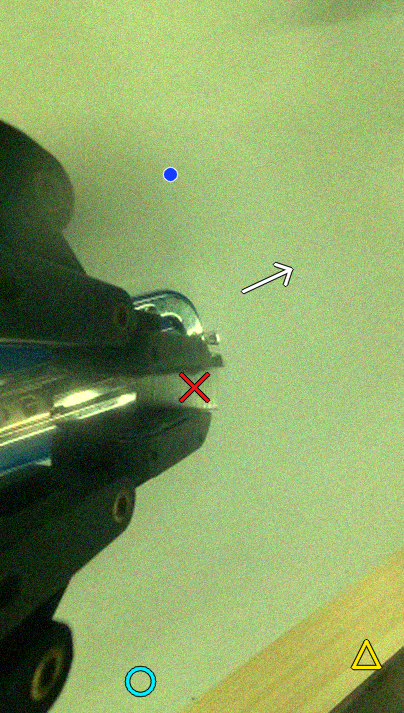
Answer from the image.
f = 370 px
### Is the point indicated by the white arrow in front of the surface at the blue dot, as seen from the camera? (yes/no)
no

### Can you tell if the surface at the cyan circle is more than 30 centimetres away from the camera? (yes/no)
no

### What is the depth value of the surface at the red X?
9.8 centimetres

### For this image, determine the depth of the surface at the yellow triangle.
26.5 centimetres

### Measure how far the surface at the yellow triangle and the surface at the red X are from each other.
29.5 centimetres

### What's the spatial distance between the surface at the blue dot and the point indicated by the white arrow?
8.0 centimetres

